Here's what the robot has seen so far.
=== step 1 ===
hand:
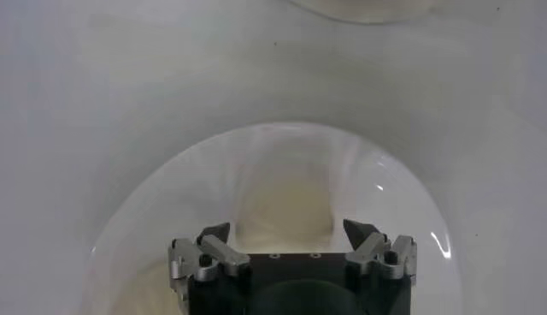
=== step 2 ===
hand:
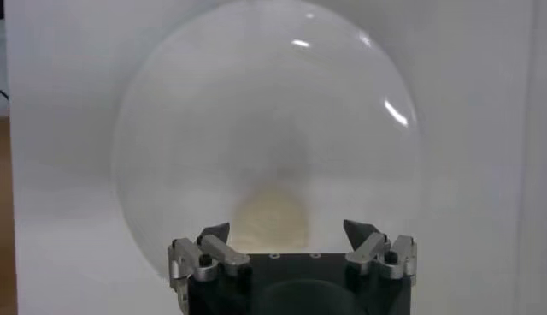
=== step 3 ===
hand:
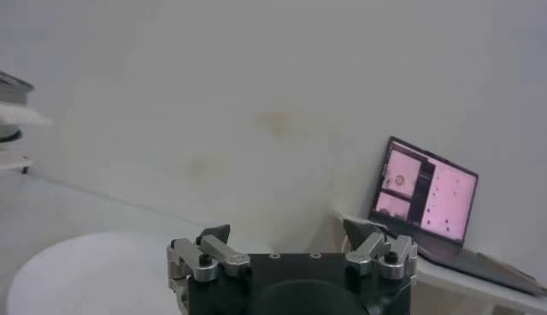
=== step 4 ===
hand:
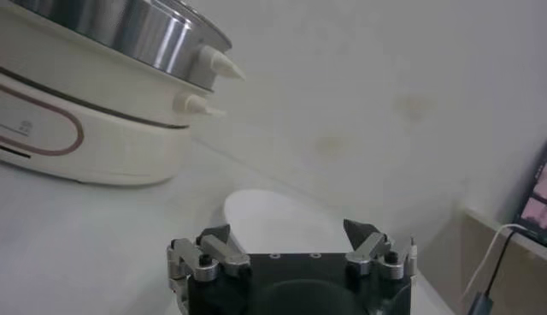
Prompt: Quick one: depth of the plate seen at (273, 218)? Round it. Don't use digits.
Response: Forty-six centimetres

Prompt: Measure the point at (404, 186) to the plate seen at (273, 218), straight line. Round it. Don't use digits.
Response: Forty-four centimetres

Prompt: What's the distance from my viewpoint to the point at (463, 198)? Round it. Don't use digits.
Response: Seventy-three centimetres

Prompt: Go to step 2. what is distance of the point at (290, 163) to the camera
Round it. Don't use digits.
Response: Thirty centimetres

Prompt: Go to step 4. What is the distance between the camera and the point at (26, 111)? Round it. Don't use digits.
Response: Twenty-six centimetres

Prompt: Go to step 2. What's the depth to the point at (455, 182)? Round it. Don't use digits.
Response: Thirty-six centimetres

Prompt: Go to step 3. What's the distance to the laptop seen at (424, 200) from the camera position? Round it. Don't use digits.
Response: Eighty-four centimetres

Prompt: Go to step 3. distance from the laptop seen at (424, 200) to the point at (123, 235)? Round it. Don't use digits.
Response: Eighty centimetres

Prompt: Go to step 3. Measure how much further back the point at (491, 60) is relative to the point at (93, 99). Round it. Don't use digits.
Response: Twenty-three centimetres

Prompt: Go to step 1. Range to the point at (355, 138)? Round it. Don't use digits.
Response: Twenty-two centimetres

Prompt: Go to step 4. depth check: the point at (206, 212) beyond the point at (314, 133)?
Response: No

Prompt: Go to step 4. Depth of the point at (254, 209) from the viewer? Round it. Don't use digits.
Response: Forty-four centimetres

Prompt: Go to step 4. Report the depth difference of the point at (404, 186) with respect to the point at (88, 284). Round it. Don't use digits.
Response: Fifty-three centimetres

